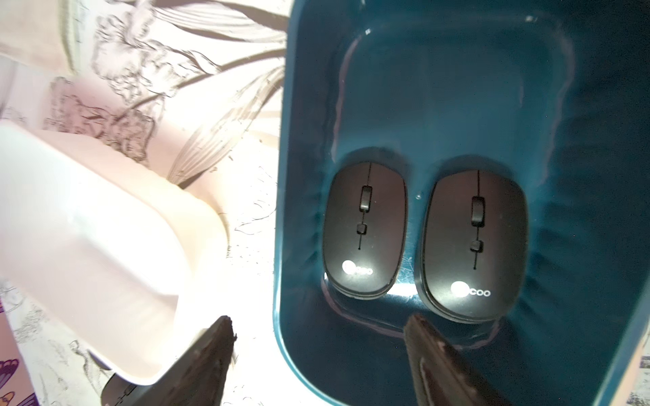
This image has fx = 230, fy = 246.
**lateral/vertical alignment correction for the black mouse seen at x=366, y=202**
right: 3.2 cm, up: 1.6 cm

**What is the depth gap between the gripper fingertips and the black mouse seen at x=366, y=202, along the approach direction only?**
approx. 7.9 cm

